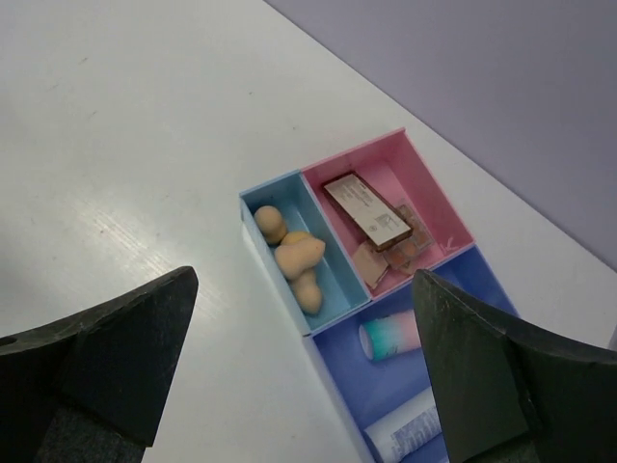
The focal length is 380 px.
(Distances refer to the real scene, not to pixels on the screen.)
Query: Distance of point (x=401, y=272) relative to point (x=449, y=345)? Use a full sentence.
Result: Measured point to point, point (x=449, y=345) and point (x=401, y=272) are 37.9 centimetres apart.
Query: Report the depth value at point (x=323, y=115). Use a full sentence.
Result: From where the picture was taken, point (x=323, y=115) is about 54.7 centimetres away.
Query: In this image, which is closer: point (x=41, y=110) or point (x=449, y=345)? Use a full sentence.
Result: Out of point (x=41, y=110) and point (x=449, y=345), closest to the camera is point (x=449, y=345).
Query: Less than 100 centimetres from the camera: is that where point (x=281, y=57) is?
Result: Yep.
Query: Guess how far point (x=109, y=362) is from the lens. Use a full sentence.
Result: The range from the camera to point (x=109, y=362) is 9.0 centimetres.
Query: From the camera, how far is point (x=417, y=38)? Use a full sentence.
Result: The camera's distance to point (x=417, y=38) comes out to 48.1 centimetres.
